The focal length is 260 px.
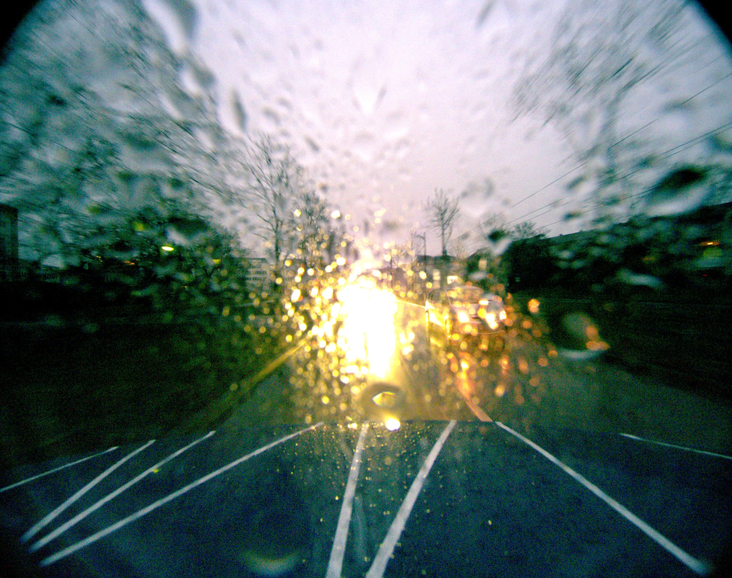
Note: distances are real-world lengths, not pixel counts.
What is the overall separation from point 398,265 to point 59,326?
34.2 m

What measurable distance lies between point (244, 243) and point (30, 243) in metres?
21.2

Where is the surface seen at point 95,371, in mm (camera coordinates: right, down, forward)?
(-5122, 1497, 4844)

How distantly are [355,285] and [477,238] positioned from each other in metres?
20.9

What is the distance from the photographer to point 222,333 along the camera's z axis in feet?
30.3

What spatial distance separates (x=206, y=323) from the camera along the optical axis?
1243 cm

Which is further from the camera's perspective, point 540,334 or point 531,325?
point 531,325

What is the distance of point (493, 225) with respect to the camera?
29380 mm

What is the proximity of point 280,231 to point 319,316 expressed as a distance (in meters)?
7.00

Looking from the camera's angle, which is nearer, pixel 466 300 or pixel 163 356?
pixel 163 356

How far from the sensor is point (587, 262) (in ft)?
112

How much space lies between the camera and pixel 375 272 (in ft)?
230

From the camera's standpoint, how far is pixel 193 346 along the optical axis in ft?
23.4

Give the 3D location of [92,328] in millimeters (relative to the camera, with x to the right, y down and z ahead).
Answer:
(-11401, 1528, 10659)

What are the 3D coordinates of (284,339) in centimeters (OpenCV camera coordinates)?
(-279, 159, 864)

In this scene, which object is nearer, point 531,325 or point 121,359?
point 121,359

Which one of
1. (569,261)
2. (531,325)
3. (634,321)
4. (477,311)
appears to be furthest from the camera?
(569,261)

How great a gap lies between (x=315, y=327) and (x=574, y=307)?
16737 mm

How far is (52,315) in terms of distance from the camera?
15501mm

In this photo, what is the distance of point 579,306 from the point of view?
58.9 feet

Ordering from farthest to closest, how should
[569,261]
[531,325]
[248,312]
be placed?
1. [569,261]
2. [248,312]
3. [531,325]

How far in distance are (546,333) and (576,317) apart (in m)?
5.94

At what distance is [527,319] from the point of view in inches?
449
